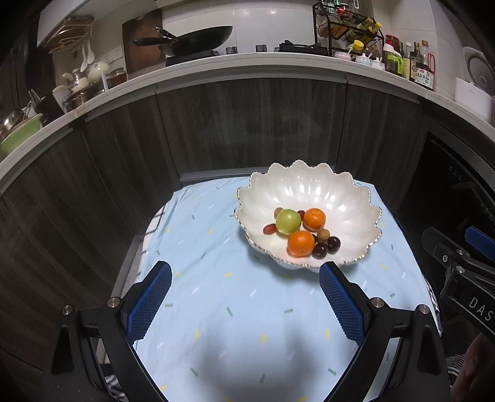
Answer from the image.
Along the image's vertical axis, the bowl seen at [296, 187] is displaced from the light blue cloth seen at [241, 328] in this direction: up.
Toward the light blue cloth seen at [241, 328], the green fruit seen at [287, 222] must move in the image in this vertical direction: down.
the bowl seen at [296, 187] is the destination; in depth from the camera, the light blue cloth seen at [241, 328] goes farther
